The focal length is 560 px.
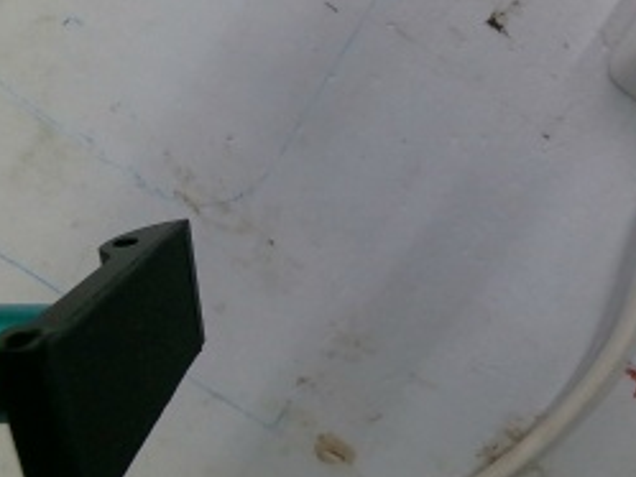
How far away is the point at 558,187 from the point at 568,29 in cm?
5.5

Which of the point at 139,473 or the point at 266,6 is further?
the point at 139,473

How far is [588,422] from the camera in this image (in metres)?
0.189

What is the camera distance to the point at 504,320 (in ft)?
0.630

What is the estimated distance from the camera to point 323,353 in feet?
0.674

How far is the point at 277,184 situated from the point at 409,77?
0.200ft

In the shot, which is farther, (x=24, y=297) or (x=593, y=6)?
(x=24, y=297)

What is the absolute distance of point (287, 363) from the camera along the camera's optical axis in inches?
8.19

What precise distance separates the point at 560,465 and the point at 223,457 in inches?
4.93

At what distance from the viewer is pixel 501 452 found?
0.195m

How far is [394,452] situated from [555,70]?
0.490 feet

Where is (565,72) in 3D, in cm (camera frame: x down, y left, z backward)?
(-5.8, -8.6, -18.2)

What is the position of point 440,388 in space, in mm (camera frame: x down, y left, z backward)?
(55, -45, -198)

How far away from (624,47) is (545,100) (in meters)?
0.030

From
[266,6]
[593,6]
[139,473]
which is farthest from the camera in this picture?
[139,473]

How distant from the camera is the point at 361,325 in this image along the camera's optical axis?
0.202 m

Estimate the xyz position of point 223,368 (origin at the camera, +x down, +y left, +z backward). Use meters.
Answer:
(0.048, 0.034, -0.213)

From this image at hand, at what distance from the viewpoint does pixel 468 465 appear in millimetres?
198

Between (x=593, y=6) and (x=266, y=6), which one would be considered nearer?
(x=593, y=6)

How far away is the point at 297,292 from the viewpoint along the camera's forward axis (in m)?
0.206

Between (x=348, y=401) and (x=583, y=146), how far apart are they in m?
0.125

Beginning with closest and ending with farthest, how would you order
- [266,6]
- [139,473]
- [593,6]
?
[593,6] → [266,6] → [139,473]

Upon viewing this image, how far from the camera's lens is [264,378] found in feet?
0.689
